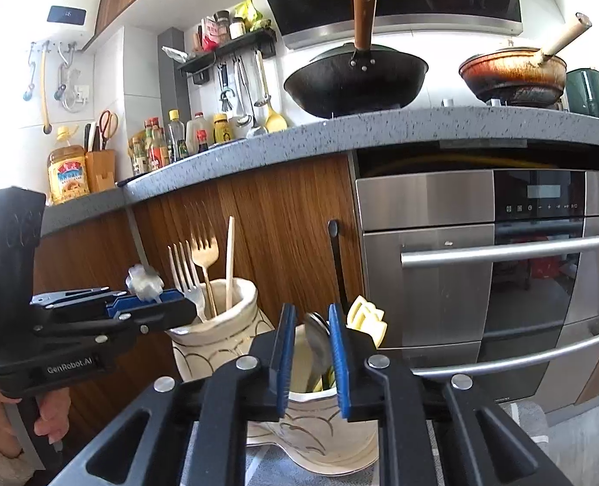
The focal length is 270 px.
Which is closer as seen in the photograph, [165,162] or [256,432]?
[256,432]

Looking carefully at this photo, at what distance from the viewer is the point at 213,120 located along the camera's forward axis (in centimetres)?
92.5

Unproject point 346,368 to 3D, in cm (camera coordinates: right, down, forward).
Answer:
(1.5, 3.9, 7.7)

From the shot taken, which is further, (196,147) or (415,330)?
(196,147)

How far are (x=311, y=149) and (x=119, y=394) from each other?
59.9 centimetres

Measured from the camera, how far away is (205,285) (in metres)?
0.23

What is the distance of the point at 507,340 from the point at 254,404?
1.610 ft

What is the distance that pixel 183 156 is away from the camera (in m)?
0.81

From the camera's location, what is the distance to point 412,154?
1.318 ft

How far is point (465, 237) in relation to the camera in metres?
0.33

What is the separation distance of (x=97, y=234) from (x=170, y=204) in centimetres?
17.2

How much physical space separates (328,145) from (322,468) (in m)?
0.35

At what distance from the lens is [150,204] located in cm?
48.4

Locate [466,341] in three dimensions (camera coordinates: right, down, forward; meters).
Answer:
(0.285, 0.169, 0.372)

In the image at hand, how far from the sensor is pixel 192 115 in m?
0.99

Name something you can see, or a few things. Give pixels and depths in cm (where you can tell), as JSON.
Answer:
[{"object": "gold fork", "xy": [205, 251], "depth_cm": 24.5}, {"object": "metal spoon", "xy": [317, 344]}]

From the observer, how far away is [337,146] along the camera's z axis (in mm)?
318

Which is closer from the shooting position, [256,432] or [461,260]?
[256,432]
